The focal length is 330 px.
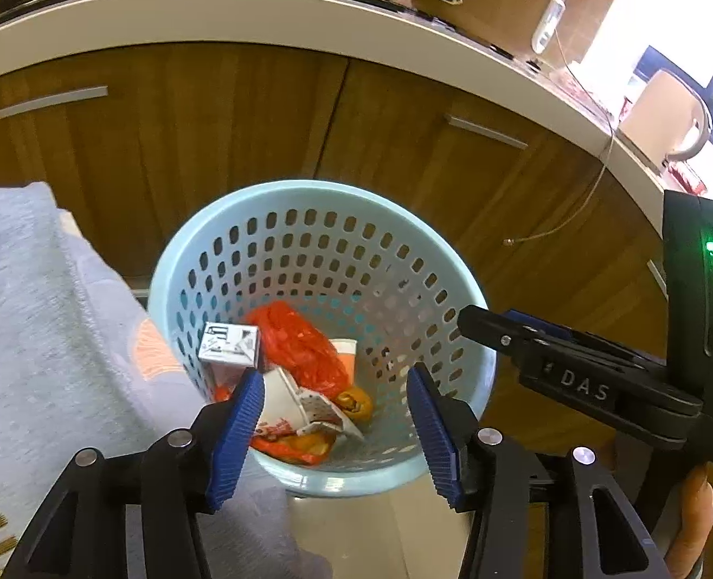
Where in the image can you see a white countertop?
(227, 7)

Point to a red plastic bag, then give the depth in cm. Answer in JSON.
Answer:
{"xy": [298, 343], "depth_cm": 33.5}

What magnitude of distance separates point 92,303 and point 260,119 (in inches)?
9.57

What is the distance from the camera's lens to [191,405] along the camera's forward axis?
124 mm

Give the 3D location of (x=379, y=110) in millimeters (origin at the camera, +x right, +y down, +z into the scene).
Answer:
(26, -186, 310)

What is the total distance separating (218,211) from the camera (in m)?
0.246

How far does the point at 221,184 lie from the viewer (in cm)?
33.8

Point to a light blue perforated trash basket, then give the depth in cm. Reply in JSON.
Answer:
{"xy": [207, 240], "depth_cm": 24.7}

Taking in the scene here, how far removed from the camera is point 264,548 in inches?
3.68

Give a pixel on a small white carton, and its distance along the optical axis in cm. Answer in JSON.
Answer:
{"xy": [227, 343], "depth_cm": 27.7}

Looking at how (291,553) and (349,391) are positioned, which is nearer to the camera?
(291,553)

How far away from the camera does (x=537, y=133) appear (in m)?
0.368

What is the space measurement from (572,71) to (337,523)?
48.11 inches

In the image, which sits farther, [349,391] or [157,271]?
[349,391]

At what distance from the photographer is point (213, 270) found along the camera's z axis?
276 mm

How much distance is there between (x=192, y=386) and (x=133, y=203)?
0.294 m

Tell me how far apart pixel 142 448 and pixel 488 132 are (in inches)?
17.10

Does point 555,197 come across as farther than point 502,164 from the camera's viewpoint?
Yes

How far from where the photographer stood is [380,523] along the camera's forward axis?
2.272ft

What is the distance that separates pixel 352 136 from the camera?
1.090 ft

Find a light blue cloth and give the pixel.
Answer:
[28, 322]

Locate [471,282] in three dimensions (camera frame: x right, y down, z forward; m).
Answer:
(0.102, -0.007, 0.283)
